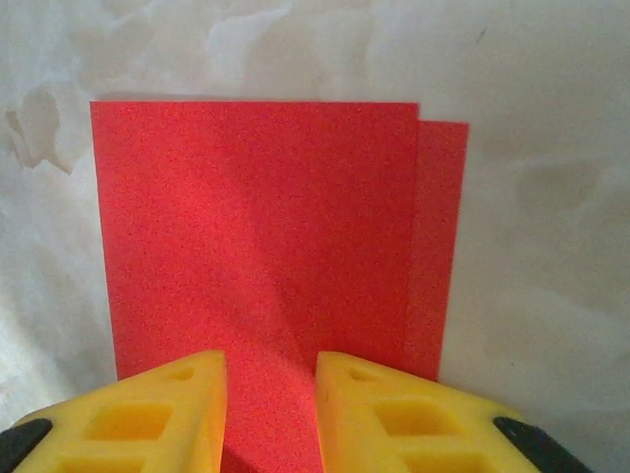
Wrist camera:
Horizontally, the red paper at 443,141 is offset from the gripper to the right.
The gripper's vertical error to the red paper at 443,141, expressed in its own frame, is 2.0 in up.
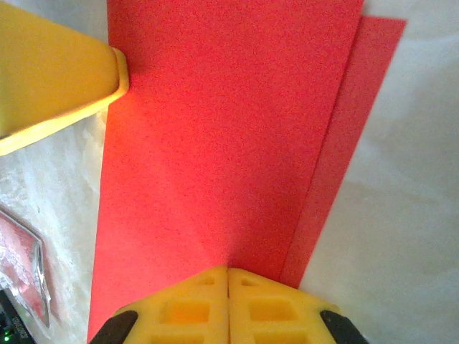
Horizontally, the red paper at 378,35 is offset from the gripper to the right.
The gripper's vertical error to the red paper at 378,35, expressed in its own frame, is 2.9 in up.
